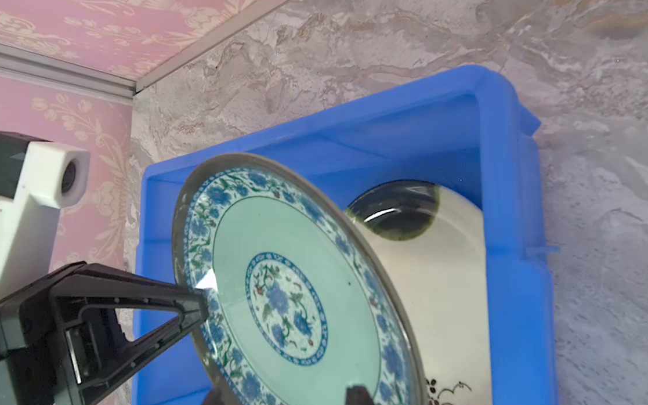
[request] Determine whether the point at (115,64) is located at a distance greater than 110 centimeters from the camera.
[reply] no
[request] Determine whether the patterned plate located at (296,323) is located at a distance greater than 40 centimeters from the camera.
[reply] no
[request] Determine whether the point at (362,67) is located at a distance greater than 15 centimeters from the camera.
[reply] yes
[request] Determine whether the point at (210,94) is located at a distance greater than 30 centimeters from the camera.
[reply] yes
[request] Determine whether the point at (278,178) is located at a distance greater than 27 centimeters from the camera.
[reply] no
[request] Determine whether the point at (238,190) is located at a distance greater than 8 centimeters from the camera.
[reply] yes
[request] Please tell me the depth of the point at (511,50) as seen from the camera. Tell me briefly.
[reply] It's 26.1 centimeters away.
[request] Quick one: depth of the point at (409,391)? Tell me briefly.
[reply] The depth is 13.7 centimeters.
